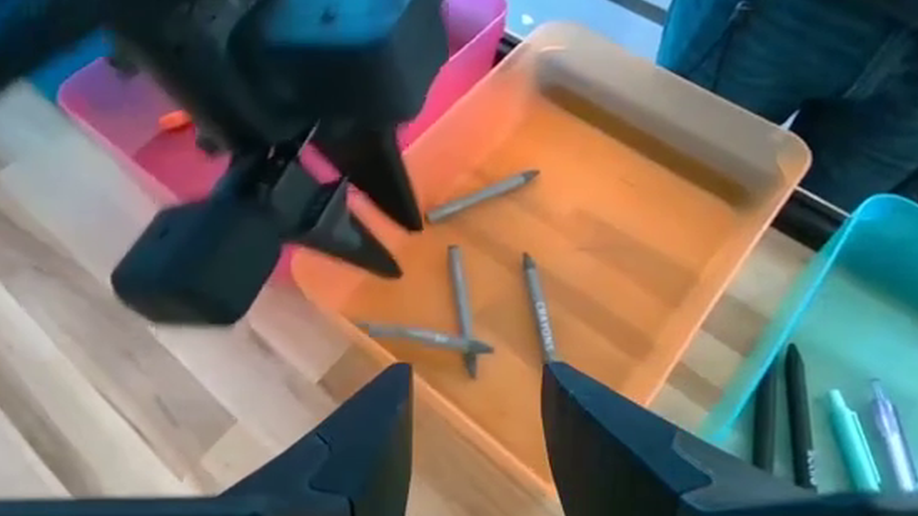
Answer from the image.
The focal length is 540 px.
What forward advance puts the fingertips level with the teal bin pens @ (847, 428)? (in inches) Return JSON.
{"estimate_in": 6.2}
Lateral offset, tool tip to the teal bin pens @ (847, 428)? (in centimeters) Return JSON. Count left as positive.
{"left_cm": -22.0}
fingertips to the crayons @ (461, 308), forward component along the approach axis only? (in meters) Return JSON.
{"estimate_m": 0.218}
